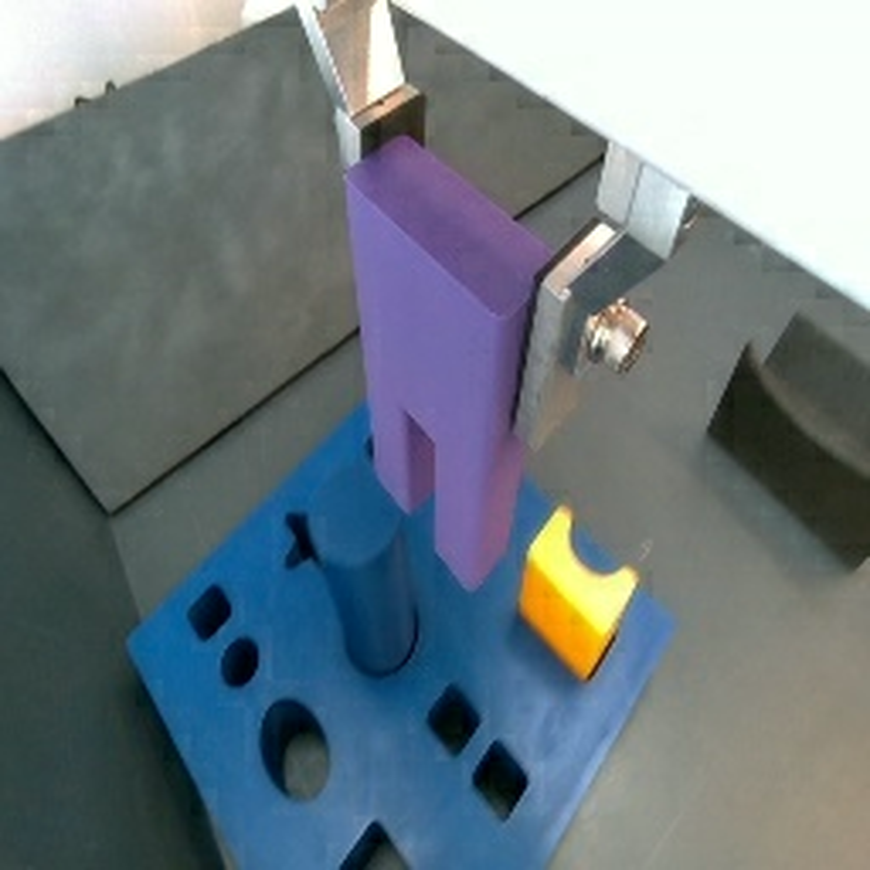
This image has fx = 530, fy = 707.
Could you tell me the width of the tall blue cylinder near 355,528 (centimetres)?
3.5 centimetres

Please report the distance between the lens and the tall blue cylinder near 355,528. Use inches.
8.9 inches

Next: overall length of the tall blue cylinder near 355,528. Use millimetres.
102 millimetres

